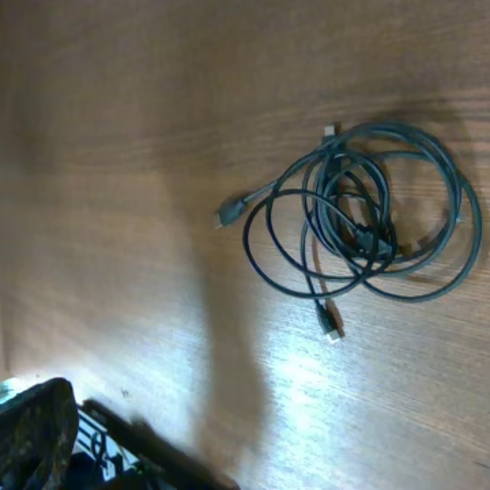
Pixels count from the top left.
Estimate how far from the lens the small plug located at x=234, y=204 is.
a. 0.652 m
b. 0.374 m

b. 0.374 m

My fingers vs the small plug located at x=234, y=204: how far apart, left to right?
a. left 0.051 m
b. right 0.051 m

a. left 0.051 m

